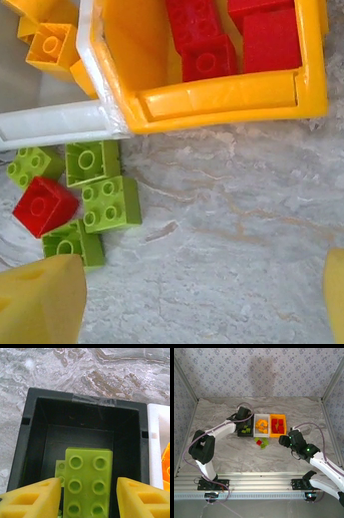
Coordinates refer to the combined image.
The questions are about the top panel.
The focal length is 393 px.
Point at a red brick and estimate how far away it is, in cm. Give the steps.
Location: (44, 205)
Edge pixels: (26, 229), (63, 187)
Apparent span = √((63 − 26)² + (229 − 187)²) = 56 px
Physical span ≈ 3.8 cm
Depth = focal length × physical span ÷ apparent span = 393 × 3.8 ÷ 56 = 26.7 cm
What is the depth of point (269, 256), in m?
0.225
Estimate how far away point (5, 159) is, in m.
0.325
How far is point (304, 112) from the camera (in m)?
0.210
